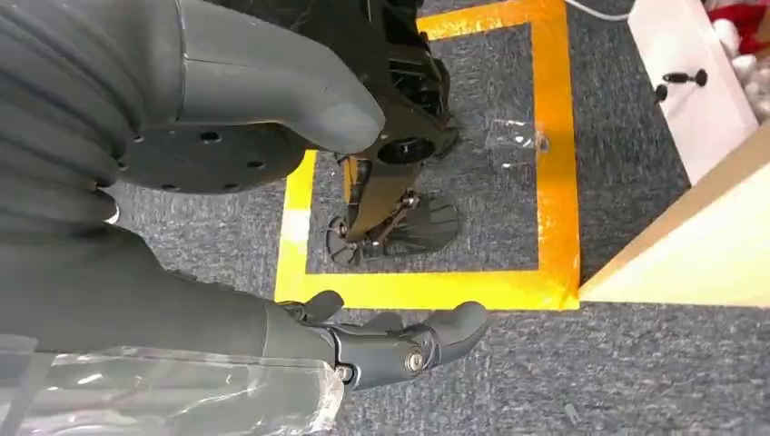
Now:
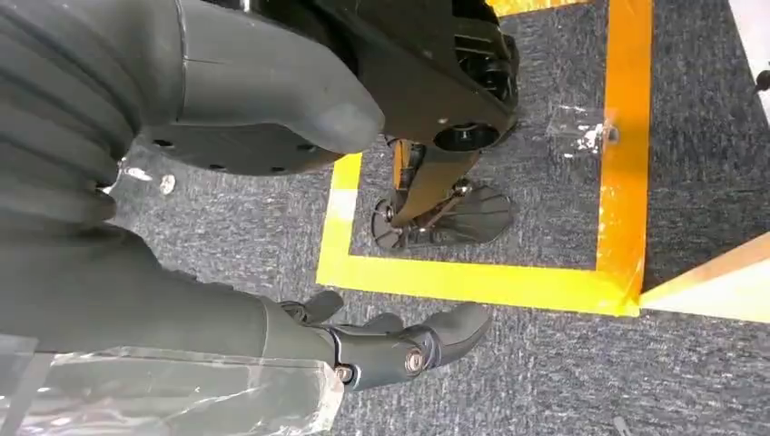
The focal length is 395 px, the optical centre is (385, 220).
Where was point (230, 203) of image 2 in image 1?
[180, 229]
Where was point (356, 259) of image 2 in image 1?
[313, 277]
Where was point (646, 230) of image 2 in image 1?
[579, 229]
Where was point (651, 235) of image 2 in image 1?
[583, 234]
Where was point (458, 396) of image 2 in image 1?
[421, 403]
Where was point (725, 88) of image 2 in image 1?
[632, 100]
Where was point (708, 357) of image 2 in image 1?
[640, 340]
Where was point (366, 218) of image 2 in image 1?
[320, 236]
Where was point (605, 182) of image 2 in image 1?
[540, 187]
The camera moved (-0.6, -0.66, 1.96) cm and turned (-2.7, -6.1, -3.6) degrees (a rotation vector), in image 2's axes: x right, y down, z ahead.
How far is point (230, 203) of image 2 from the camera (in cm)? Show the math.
Match in image 1: (180, 229)
Lens distortion: small
Corrected for the turn = (180, 229) rotated by (2.7, 6.1, 3.6) degrees = (231, 199)
Disparity in y = 199 - 203 = -4 px, too small to triangulate
Depth by eye ≈ 85.4 cm
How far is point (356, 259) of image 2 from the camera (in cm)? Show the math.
Match in image 1: (313, 277)
Lens distortion: small
Corrected for the turn = (313, 277) rotated by (2.7, 6.1, 3.6) degrees = (353, 254)
Disparity in y = 254 - 259 = -5 px, too small to triangulate
Depth by eye ≈ 70.6 cm
